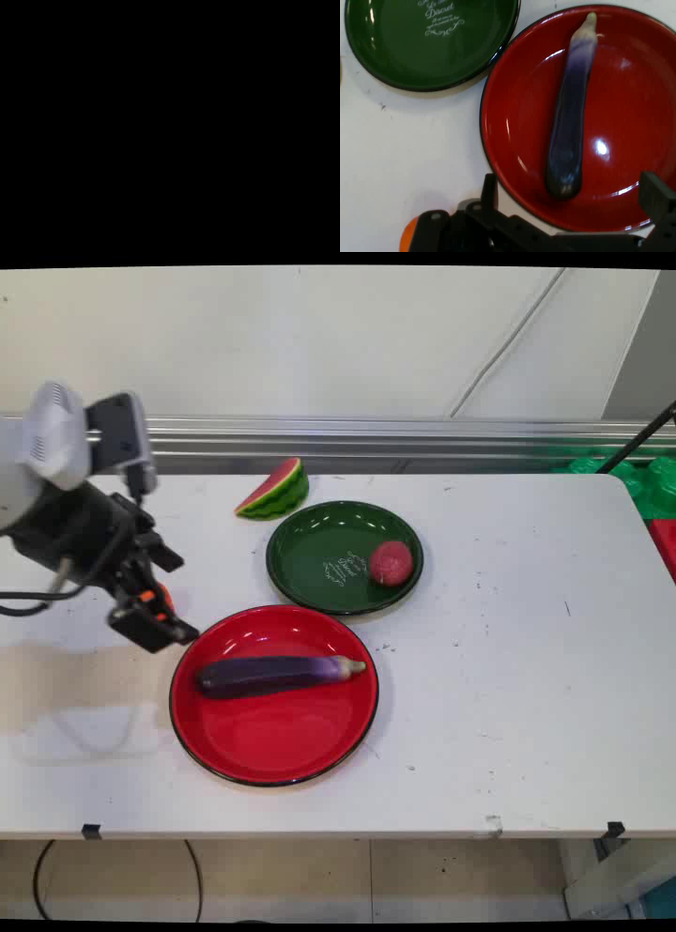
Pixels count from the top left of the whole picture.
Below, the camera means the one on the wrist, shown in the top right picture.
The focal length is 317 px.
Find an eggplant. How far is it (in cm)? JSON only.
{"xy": [571, 126], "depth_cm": 33.2}
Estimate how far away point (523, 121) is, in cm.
37.6
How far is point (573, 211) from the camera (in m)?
0.339
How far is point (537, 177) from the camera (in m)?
0.359
